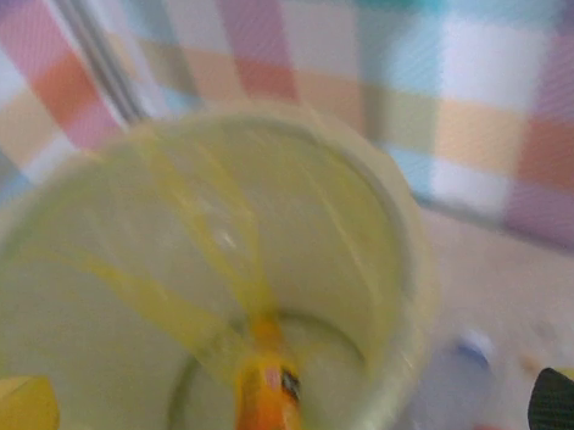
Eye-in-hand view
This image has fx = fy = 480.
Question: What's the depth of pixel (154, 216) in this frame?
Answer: I'd estimate 39.1 cm.

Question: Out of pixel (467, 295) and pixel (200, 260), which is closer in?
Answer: Looks like pixel (200, 260).

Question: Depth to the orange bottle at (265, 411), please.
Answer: I'd say 41.1 cm.

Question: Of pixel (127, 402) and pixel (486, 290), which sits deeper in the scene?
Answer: Pixel (486, 290) is more distant.

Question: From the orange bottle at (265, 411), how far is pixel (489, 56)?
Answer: Best guess: 37.0 cm.

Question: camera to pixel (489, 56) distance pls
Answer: It's about 42.7 cm away.

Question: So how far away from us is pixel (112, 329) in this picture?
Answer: Roughly 39.8 cm.

